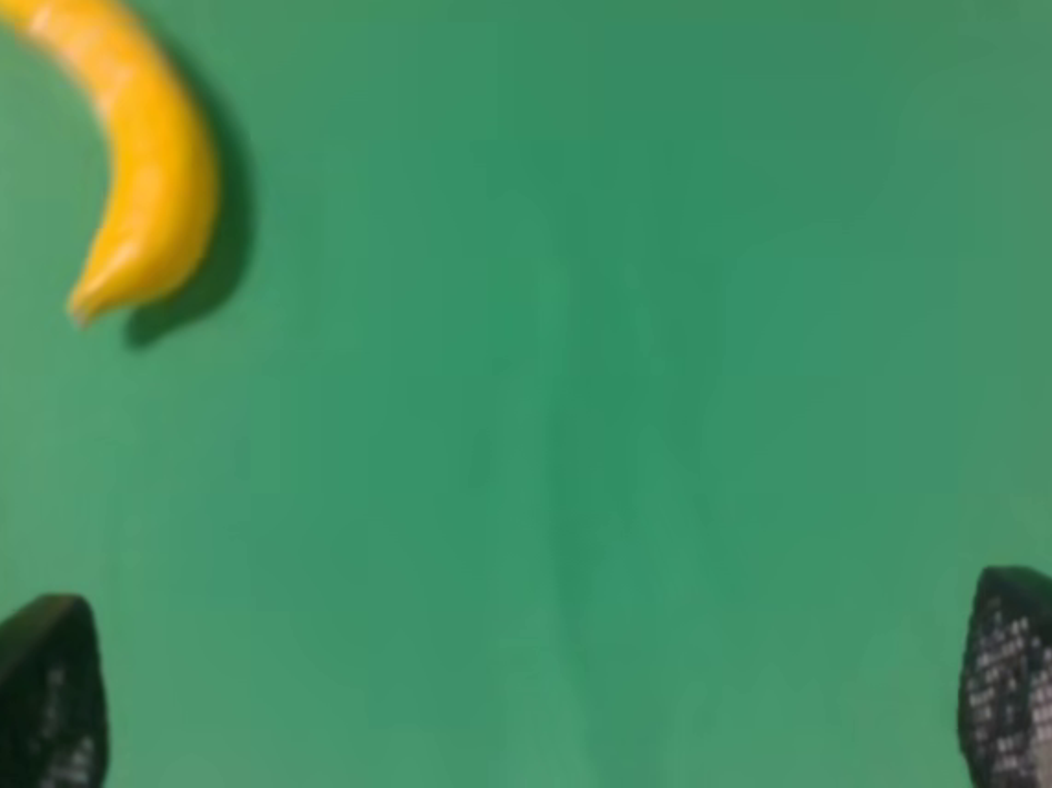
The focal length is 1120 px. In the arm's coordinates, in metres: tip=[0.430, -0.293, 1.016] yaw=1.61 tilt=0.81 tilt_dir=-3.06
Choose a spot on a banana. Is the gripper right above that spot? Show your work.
Banana: pixel (151, 236)
Where the gripper would land: (507, 772)
Gap right in the picture ≈ -0.121 m
Gap up in the picture ≈ 0.175 m
Picture right, in the arm's axes = (cos(yaw), sin(yaw)) = (cos(1.61), sin(1.61)) = (-0.039, 0.999)
Picture up, in the arm's axes = (-sin(yaw), cos(yaw)) = (-0.999, -0.039)
Move = gap right × picture right + gap up × picture up = -0.121 × (-0.039, 0.999) + 0.175 × (-0.999, -0.039) = (-0.170, -0.128) m
New position = tip + move = (0.430, -0.293) + (-0.170, -0.128) = (0.260, -0.421) m
Length of the move = √((-0.170)² + (-0.128)²) = 0.213 m
Lined up (within 0.02 m)? 0.213 ≥ 0.02, so no
